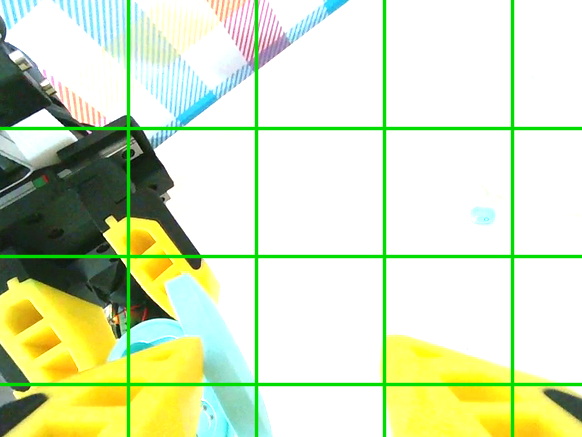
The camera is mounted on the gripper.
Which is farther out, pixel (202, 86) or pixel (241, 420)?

Pixel (202, 86)

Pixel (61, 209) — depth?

Approx. 5.7 in

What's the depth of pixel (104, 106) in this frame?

Approx. 24.4 in

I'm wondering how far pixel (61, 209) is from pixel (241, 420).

Approx. 4.3 in

